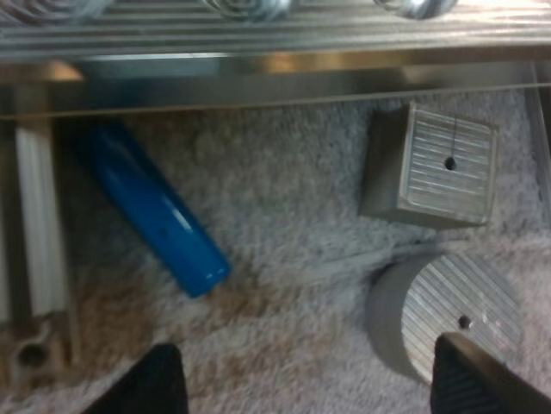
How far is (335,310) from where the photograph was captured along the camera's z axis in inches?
7.94

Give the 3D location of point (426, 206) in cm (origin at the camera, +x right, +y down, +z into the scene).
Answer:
(5.0, -0.4, 18.6)

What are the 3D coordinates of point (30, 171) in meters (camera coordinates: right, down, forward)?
(-0.075, -0.013, 0.155)

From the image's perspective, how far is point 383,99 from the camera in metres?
0.215

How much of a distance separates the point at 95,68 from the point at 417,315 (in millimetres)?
127

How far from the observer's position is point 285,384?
7.58 inches

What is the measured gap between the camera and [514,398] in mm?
78

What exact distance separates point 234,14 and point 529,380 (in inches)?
7.50

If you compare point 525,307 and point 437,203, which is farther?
point 525,307

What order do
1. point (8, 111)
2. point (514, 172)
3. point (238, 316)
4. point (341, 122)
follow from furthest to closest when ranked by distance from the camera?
point (514, 172) > point (341, 122) > point (238, 316) > point (8, 111)

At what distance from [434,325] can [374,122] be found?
8.3 centimetres

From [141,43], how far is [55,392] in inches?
4.41

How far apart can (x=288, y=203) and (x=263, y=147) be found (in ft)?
0.078

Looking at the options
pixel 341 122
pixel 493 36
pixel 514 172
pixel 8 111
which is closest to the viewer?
pixel 8 111

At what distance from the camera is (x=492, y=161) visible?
0.645ft

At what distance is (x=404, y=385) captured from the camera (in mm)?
207

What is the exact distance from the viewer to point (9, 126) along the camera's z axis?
0.155 metres

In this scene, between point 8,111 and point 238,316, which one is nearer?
point 8,111

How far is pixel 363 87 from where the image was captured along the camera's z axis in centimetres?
18.0

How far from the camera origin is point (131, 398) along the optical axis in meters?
0.081

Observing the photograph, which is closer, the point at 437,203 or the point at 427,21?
the point at 427,21

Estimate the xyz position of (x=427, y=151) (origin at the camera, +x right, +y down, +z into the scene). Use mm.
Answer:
(51, -23, 189)
